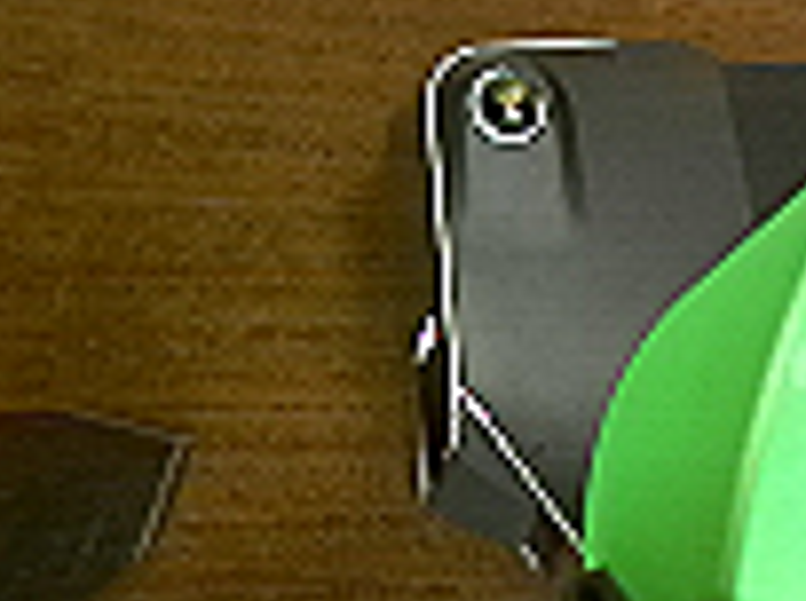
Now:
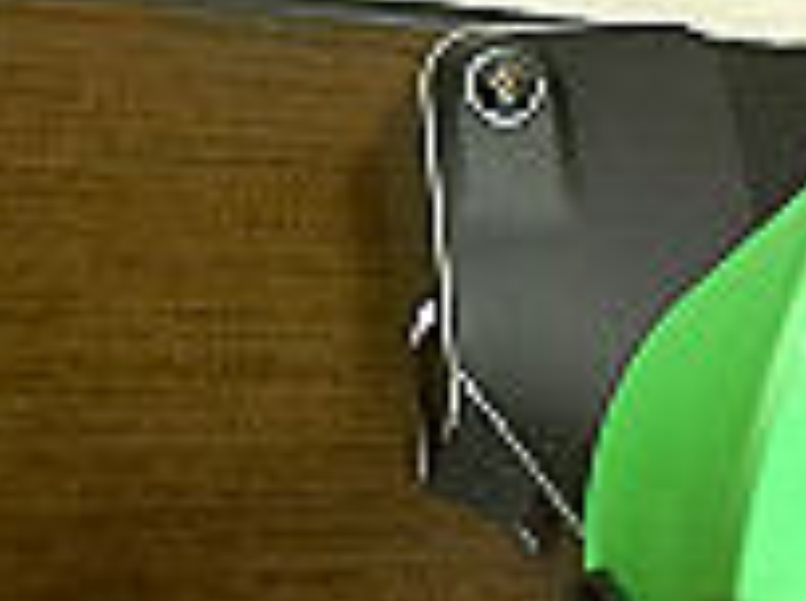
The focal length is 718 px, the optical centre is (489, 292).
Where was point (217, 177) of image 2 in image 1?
[221, 187]
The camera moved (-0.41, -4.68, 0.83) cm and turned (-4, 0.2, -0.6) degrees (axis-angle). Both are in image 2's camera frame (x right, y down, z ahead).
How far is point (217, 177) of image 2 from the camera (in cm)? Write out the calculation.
Same point in image 1: (221, 187)
Lens distortion: small
Without the rotation = (221, 187) rotated by (4, -0.2, 0.6) degrees = (216, 132)
Shift in y = 132 - 177 = -45 px
Pixels from centre = 132 - 292 = -160 px
Depth = (focal length * move down - pixels from centre * move ahead) / shift = (718 * (-4.68) - (-160) * 0.83) / (-45) = (-3360.24 - (-132.8)) / (-45) = -3227.44 / (-45) = 71.7 cm
